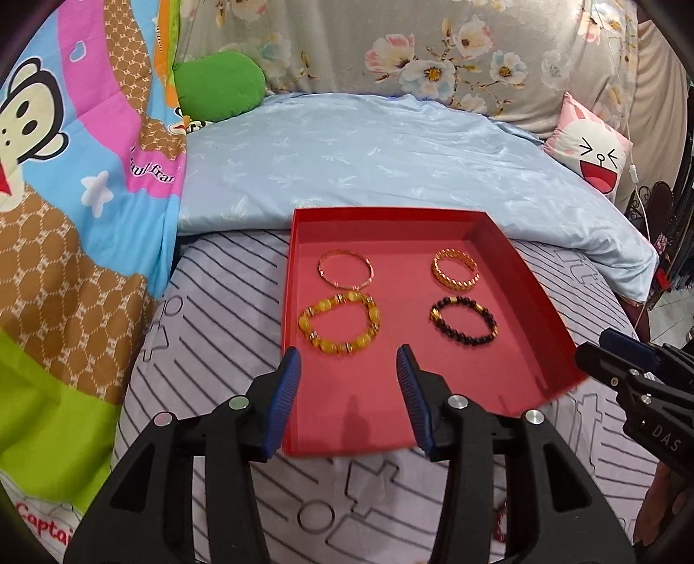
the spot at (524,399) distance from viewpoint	18.3 cm.
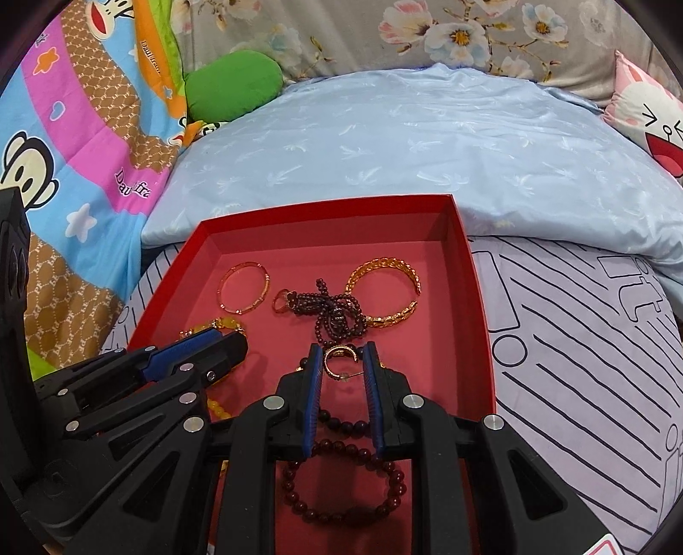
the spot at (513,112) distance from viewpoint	35.8 cm.
